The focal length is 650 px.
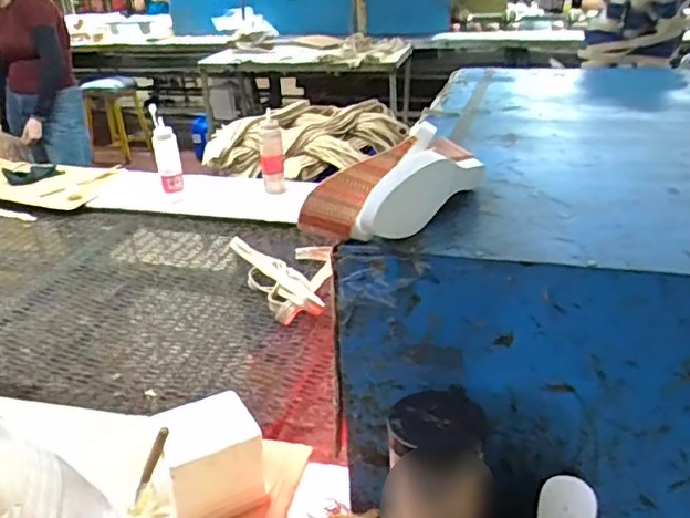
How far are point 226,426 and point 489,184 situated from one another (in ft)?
1.39

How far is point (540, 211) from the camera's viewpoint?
67.5 cm

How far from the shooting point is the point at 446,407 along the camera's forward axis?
0.61 m

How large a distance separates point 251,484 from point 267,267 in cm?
62.2

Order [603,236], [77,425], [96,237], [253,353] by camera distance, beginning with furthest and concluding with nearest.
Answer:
[96,237]
[253,353]
[77,425]
[603,236]

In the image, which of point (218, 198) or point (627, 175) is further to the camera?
point (218, 198)

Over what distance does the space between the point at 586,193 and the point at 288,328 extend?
0.64m

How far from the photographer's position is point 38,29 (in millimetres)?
2313

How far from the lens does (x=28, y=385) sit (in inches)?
41.76

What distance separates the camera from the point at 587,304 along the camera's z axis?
0.57 metres

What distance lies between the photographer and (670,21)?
1543mm

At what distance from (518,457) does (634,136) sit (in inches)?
18.32

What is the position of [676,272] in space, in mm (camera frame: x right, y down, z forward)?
(276, 12, 542)

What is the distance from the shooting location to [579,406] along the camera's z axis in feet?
2.06

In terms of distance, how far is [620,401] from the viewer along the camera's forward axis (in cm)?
60.9

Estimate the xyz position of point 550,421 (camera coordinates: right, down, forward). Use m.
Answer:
(0.203, 0.160, 0.643)

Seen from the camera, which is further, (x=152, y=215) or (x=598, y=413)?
(x=152, y=215)

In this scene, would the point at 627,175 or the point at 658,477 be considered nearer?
the point at 658,477

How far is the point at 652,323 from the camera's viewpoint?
1.849ft

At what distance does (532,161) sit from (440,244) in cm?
27.8

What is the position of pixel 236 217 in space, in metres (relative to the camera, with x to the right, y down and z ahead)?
(-0.270, -0.103, 1.614)

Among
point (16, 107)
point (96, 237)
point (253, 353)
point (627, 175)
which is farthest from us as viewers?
point (16, 107)

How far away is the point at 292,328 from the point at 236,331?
105mm
